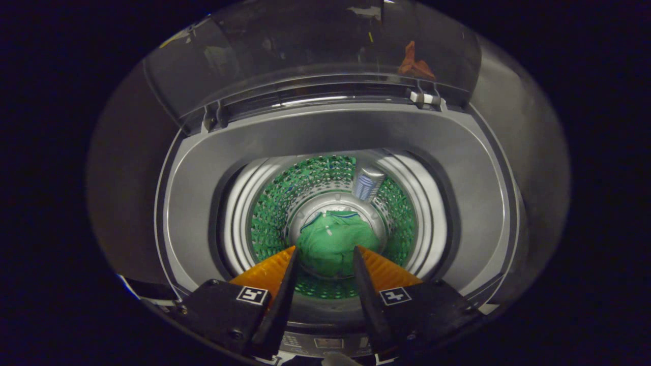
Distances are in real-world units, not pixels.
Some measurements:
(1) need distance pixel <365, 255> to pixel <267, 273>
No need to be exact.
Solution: They're about 8 centimeters apart.
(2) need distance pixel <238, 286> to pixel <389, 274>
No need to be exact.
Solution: They're about 10 centimeters apart.
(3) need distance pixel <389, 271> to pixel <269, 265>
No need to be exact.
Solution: They're about 9 centimeters apart.
